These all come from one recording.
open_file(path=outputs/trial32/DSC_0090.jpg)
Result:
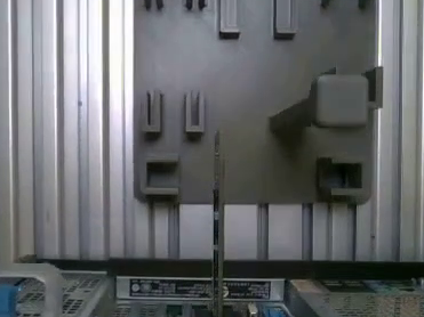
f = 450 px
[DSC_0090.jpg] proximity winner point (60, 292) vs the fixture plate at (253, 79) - Point (60, 292).
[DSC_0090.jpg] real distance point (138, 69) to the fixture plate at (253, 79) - 10 cm.
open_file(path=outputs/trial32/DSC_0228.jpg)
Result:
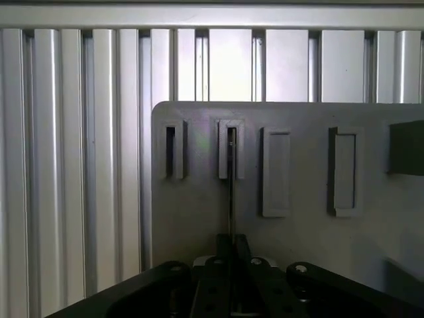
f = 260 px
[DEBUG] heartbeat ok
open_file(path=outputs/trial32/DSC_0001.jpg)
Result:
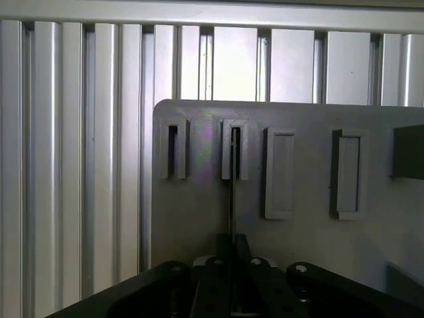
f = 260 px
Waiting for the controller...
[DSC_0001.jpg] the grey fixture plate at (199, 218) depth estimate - 17 cm.
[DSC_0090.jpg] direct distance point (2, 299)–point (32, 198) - 17 cm.
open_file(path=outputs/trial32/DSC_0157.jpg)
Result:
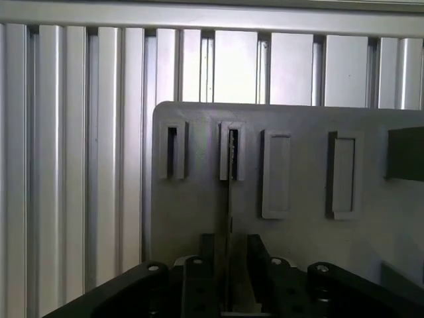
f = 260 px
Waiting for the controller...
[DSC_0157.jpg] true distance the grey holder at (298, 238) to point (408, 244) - 8 cm.
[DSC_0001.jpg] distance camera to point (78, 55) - 17 cm.
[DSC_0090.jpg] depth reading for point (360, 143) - 40 cm.
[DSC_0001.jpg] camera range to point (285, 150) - 16 cm.
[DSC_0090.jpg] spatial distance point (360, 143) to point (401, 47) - 9 cm.
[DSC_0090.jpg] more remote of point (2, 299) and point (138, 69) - Point (138, 69).
